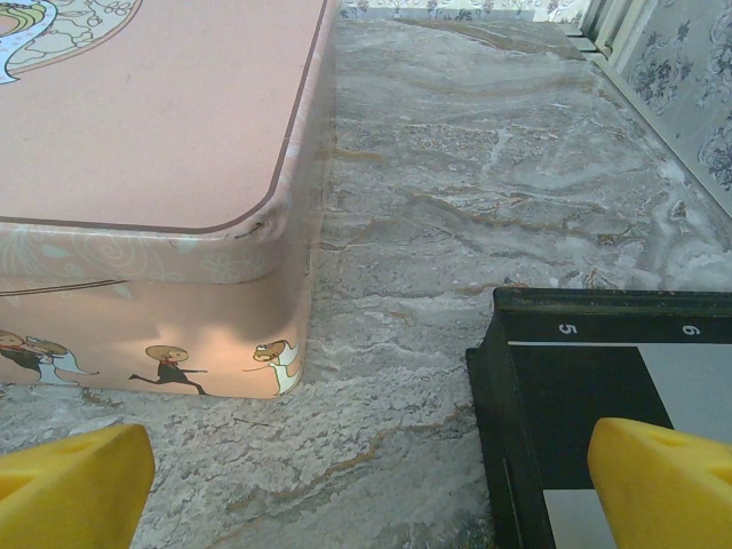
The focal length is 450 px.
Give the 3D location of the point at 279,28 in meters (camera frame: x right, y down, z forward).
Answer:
(-0.030, -0.084, 0.151)

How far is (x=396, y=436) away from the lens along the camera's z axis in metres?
0.152

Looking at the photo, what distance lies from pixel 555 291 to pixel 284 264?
3.34 inches

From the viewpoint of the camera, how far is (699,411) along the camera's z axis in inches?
4.74

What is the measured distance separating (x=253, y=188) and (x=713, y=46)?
1.291 ft

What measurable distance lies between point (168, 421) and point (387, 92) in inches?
9.22

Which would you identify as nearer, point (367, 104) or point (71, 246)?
point (71, 246)

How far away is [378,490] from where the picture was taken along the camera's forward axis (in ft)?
0.461

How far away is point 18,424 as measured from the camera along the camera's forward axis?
147mm

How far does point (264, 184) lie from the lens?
0.102 meters

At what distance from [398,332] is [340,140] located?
12.9 centimetres

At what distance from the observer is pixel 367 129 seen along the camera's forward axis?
0.264 metres

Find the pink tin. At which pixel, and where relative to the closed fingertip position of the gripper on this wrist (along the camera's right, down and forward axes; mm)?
(150, 127), offset (-56, -73, 19)

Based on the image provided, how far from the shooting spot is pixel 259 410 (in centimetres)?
15.5

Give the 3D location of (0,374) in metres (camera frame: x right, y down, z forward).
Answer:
(-0.125, 0.034, 0.150)

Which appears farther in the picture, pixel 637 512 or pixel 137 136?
pixel 137 136

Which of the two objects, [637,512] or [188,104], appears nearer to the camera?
[637,512]

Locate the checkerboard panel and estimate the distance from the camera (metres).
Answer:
(595, 376), 0.126 metres

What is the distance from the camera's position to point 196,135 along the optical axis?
0.366ft
